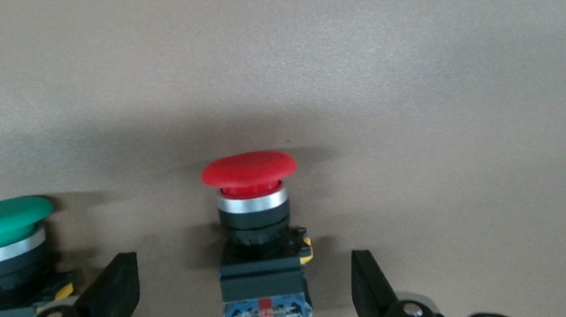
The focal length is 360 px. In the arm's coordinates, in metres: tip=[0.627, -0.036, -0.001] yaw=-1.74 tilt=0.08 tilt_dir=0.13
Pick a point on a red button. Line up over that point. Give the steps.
Red button: pixel (248, 171)
Where the gripper would land: (244, 257)
Gap right in the image ≈ 0.003 m
Gap up in the image ≈ 0.041 m
Image right, in the arm's axes = (cos(yaw), sin(yaw)) = (cos(-1.74), sin(-1.74)) = (-0.168, -0.986)
Image up, in the arm's axes = (-sin(yaw), cos(yaw)) = (0.986, -0.168)
Move = gap right · image right + gap up · image up = 0.003 · (-0.168, -0.986) + 0.041 · (0.986, -0.168) = (0.040, -0.010) m
Target = tip + move = (0.627, -0.036) + (0.040, -0.010) = (0.667, -0.046) m
Distance to move = √(0.040² + (-0.010)²) = 0.041 m
Lined up already (within 0.02 m)? 0.041 ≥ 0.02, so no
